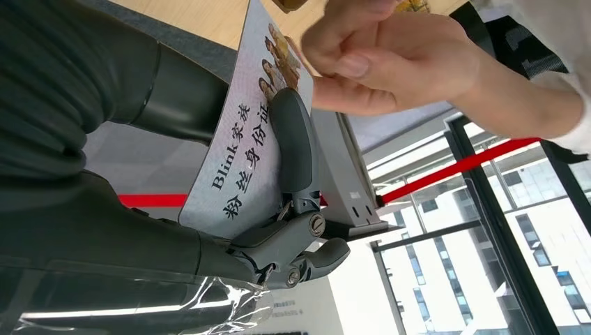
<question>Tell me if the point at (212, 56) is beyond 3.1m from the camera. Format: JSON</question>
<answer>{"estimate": false}</answer>
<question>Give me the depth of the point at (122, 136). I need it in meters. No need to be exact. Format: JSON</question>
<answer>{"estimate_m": 2.00}</answer>
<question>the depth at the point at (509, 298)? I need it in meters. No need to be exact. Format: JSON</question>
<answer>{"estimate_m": 3.02}</answer>
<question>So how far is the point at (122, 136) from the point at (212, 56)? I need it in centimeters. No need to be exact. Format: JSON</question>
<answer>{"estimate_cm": 95}</answer>
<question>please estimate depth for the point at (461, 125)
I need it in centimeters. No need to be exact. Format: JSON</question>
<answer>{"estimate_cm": 317}</answer>
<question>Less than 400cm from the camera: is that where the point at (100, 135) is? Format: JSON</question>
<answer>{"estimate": true}</answer>
